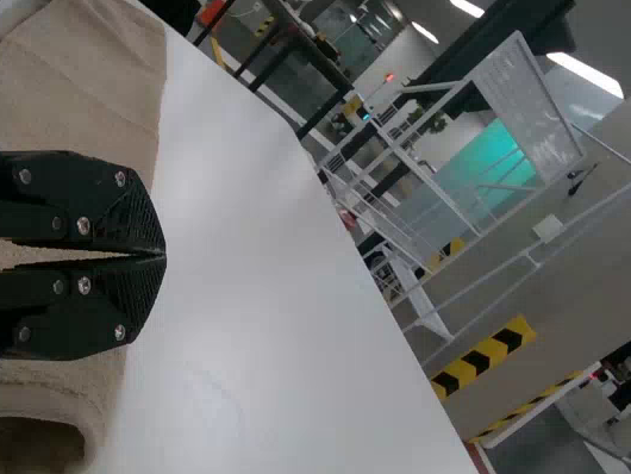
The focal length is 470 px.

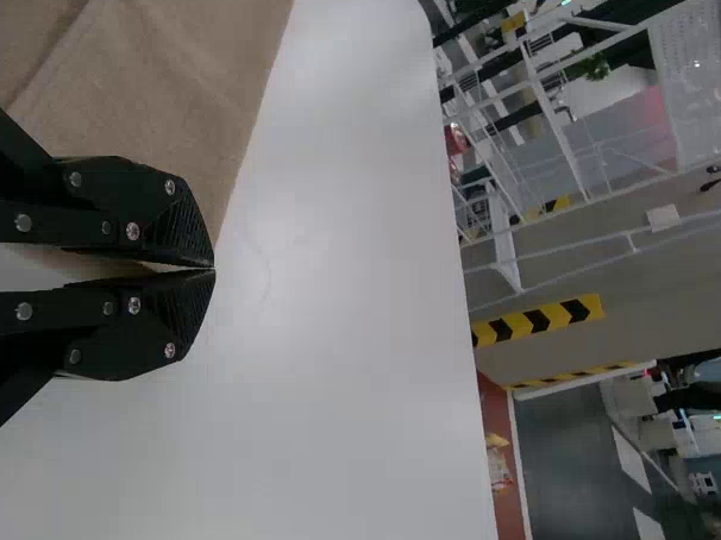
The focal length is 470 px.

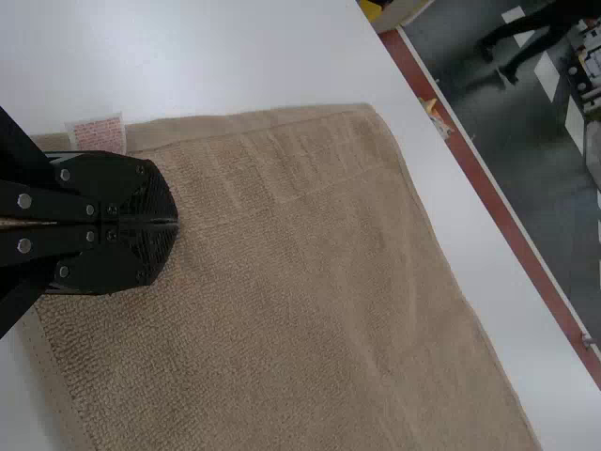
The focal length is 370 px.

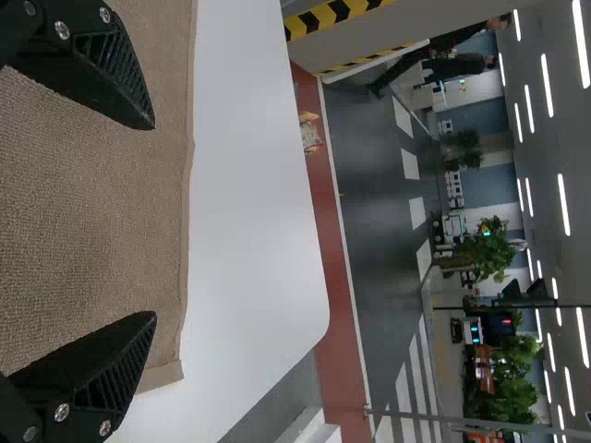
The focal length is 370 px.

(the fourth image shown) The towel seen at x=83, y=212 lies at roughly 234mm from the camera.
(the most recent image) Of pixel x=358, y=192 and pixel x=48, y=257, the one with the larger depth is pixel x=358, y=192.
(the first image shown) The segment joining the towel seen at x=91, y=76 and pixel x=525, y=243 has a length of 2256mm.
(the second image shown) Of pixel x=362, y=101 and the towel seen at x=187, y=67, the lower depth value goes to the towel seen at x=187, y=67.
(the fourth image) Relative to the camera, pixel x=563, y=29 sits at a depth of 5812mm.
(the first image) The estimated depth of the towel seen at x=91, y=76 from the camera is 516mm.
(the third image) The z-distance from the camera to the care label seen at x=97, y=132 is 197mm.
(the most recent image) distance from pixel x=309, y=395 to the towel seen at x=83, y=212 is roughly 2265mm
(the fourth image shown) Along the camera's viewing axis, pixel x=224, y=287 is 360mm out.
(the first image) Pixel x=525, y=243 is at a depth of 2345mm.
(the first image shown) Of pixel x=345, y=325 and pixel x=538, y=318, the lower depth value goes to pixel x=345, y=325.
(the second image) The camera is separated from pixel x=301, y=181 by 448mm.
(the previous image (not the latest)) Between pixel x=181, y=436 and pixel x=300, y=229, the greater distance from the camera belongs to pixel x=300, y=229.
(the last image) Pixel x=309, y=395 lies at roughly 2212mm from the camera.
